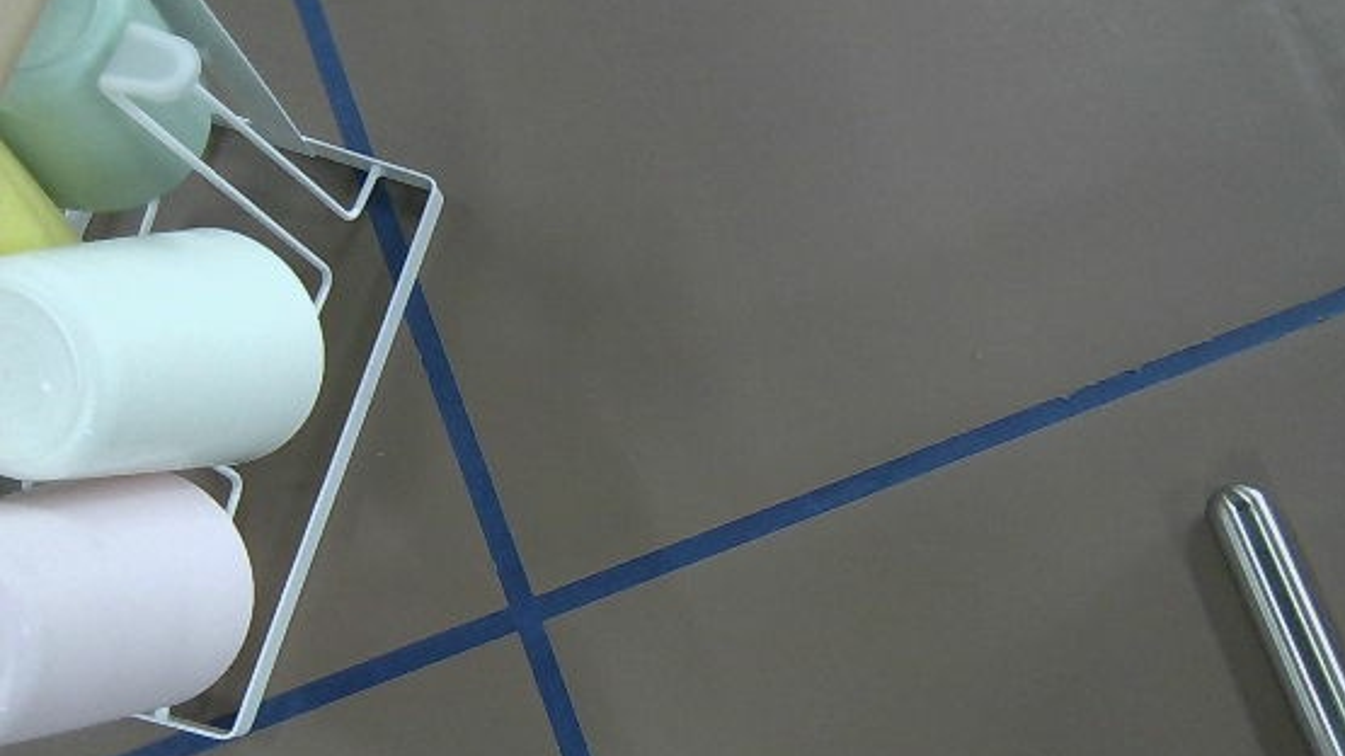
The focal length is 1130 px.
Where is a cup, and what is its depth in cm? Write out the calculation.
Location: (127, 575)
Edges: (109, 479), (132, 713)
Size in pixels = sqrt((132 - 109)^2 + (713 - 479)^2) = 235 px
Actual size ≈ 6.6 cm
Depth = focal length * actual size / size in pixels = 1130 * 6.6 / 235 = 31.7 cm
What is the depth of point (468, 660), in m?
0.432
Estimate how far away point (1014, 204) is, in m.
0.478
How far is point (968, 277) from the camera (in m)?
0.471
